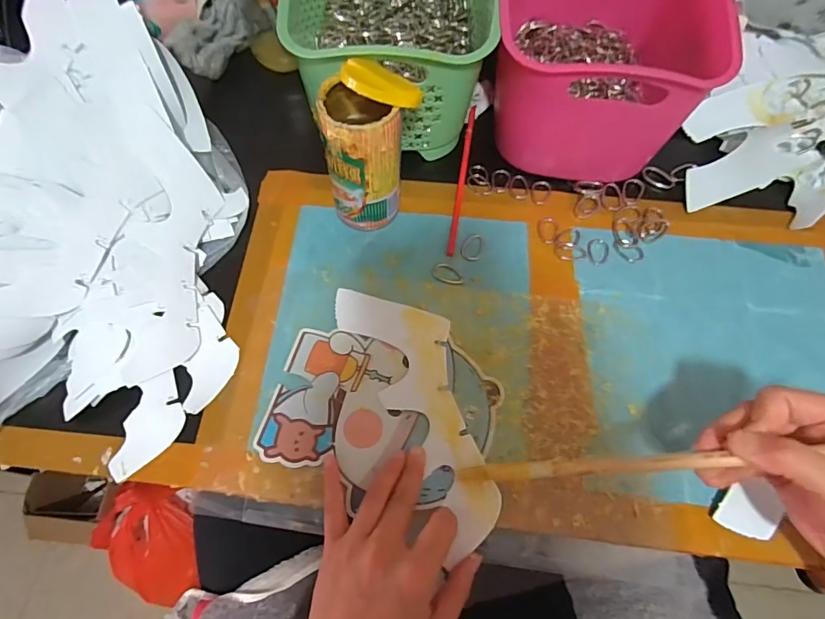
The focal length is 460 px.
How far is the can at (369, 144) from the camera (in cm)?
39.9
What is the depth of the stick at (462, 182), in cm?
46.6
